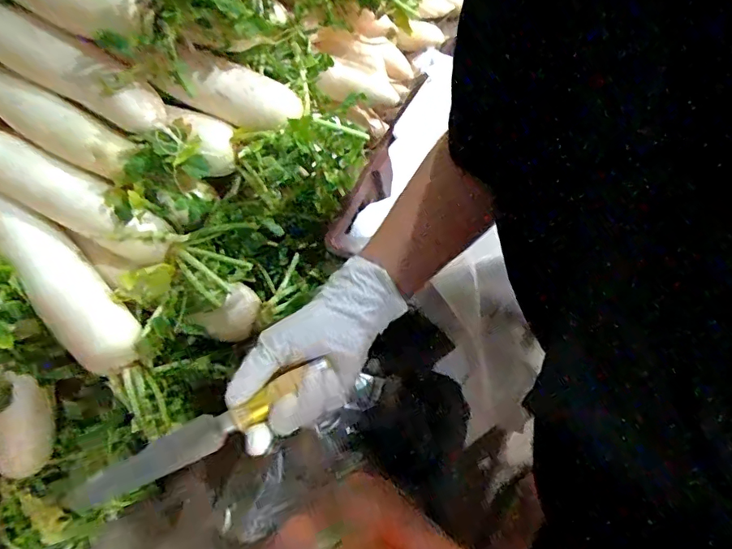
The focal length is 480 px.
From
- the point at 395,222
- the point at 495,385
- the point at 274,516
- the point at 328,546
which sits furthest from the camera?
the point at 274,516

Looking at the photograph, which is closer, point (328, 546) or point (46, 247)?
point (328, 546)

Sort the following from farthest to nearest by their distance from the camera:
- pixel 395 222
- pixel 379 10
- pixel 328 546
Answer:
1. pixel 379 10
2. pixel 395 222
3. pixel 328 546

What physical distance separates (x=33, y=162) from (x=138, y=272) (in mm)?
154

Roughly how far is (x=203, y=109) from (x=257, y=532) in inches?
19.95

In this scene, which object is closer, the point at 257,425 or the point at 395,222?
the point at 257,425

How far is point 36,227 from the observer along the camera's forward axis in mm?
531

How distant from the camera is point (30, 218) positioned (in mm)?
529

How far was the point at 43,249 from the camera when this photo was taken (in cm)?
53.8

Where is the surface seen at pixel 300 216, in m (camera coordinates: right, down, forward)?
(-0.085, -0.078, 0.638)

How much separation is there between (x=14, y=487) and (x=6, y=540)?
6.0 cm

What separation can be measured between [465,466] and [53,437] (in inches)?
19.62

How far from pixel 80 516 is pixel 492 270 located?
59.6cm

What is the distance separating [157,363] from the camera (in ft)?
1.809

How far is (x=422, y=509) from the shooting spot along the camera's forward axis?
1.545ft

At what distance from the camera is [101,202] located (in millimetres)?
528

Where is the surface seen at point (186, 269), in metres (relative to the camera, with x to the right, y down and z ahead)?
(-0.200, -0.008, 0.556)

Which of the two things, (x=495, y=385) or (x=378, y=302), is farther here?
(x=495, y=385)

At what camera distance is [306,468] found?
2.134 ft

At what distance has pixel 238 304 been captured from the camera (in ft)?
1.924

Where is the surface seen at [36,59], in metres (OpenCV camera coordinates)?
(-0.342, -0.225, 0.507)

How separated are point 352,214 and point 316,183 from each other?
0.064 metres

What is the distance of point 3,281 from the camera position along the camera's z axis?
1.680 ft
